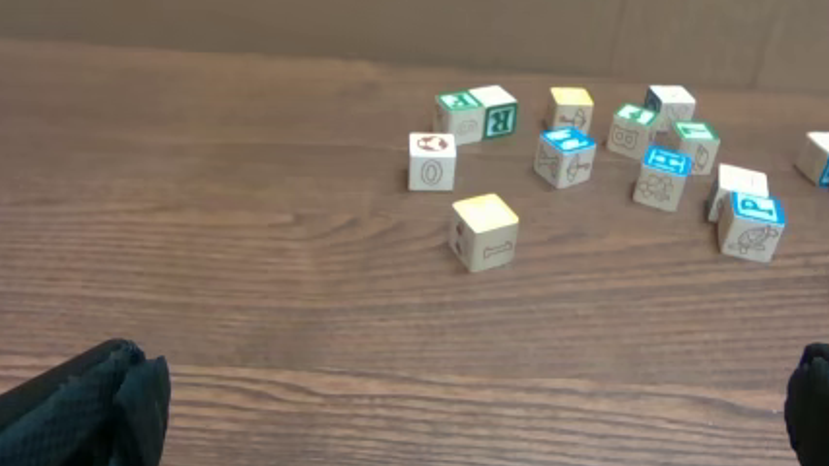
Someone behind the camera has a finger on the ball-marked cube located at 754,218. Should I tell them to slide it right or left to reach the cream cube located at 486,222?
Left

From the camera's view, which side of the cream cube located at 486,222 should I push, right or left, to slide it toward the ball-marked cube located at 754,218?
Left

